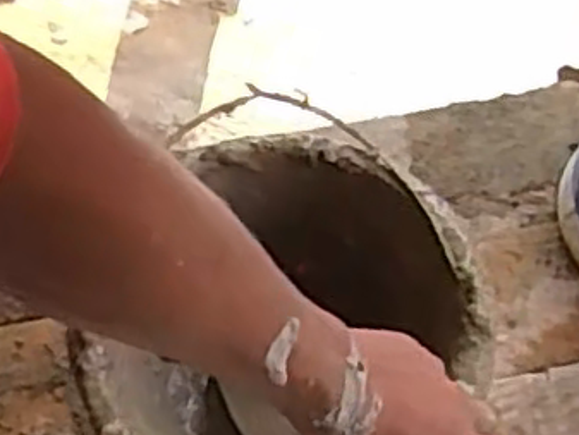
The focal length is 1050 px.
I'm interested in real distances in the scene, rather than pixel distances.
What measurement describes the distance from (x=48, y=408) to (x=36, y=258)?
0.48 meters

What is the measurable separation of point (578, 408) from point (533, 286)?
101mm

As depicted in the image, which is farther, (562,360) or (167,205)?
(562,360)

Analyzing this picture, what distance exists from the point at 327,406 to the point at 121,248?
0.534ft

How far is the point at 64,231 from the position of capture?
0.33 m

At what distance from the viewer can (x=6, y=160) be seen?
0.996 ft

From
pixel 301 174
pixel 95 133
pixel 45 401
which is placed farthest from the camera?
pixel 45 401

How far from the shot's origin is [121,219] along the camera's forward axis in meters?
0.34

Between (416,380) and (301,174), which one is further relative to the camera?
(301,174)

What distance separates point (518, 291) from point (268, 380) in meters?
0.43

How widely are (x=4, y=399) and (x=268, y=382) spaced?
39.8 centimetres

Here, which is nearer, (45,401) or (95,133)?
(95,133)

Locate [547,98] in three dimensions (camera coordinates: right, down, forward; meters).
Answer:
(0.221, -0.101, 0.884)

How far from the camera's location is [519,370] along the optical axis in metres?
0.81

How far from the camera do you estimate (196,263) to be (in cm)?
36.9

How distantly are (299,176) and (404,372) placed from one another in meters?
0.22

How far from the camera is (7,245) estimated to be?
13.02 inches

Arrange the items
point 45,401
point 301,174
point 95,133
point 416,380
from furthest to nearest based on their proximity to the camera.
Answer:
1. point 45,401
2. point 301,174
3. point 416,380
4. point 95,133

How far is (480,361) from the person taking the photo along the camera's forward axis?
0.63 metres

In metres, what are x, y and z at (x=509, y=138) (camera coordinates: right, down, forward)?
(0.185, -0.066, 0.871)

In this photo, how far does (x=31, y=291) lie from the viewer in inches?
13.87

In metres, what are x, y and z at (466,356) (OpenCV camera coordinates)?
(0.106, 0.083, 0.631)

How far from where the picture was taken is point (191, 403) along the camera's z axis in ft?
2.53
